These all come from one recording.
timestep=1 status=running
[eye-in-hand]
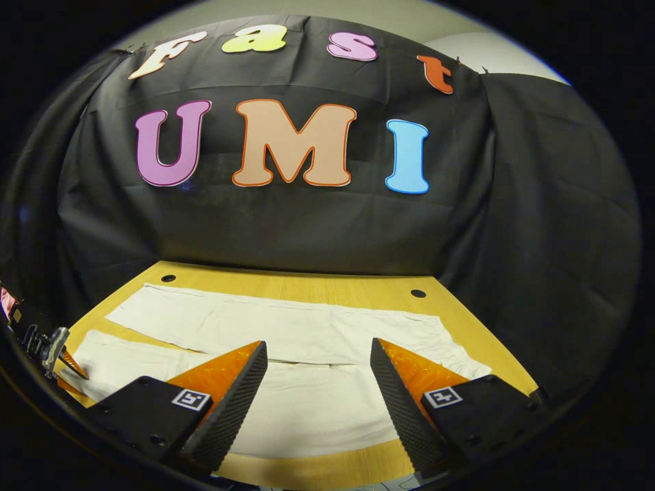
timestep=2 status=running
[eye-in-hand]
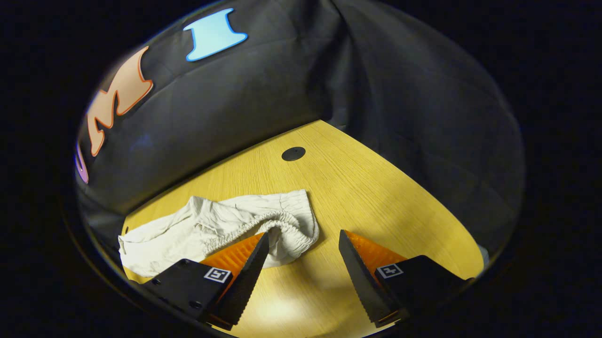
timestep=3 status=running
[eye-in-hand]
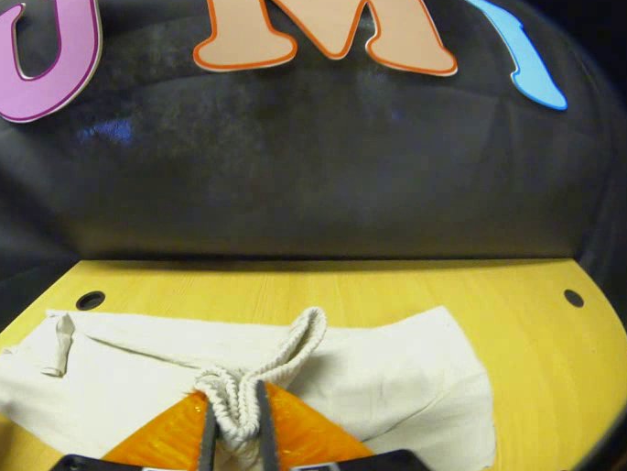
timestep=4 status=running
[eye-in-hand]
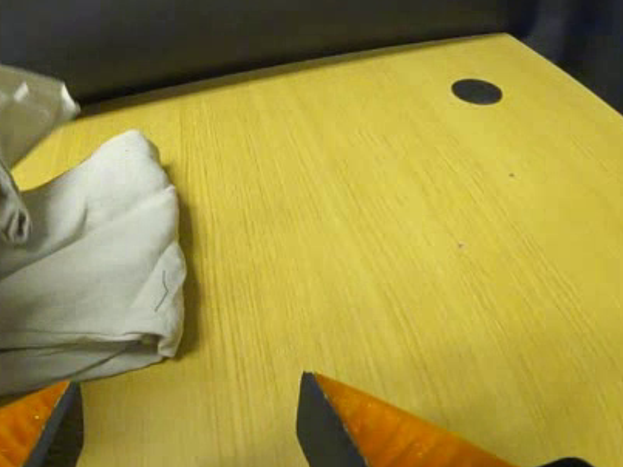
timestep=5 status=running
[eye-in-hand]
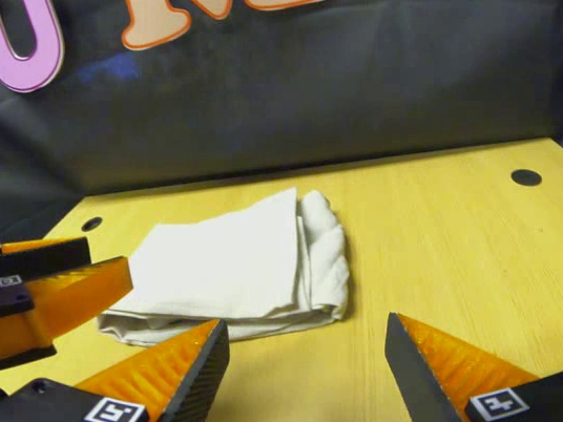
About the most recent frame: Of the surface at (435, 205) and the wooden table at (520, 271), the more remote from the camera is the surface at (435, 205).
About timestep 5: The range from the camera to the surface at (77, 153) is 61.6 centimetres.
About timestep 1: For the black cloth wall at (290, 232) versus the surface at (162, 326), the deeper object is the black cloth wall at (290, 232).
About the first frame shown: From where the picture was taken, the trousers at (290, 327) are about 46.7 centimetres away.
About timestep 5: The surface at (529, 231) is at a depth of 36.5 centimetres.
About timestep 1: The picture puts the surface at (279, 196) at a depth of 62.7 centimetres.
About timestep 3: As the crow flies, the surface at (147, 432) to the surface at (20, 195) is 52.1 centimetres.
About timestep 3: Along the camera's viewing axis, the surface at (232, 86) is 30.1 centimetres out.
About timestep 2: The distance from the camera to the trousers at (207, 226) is 20.1 centimetres.
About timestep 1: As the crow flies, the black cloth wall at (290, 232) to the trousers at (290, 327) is 33.9 centimetres.
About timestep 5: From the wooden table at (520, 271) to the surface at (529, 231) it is 8.7 centimetres.
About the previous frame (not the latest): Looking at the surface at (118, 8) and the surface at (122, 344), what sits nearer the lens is the surface at (122, 344).
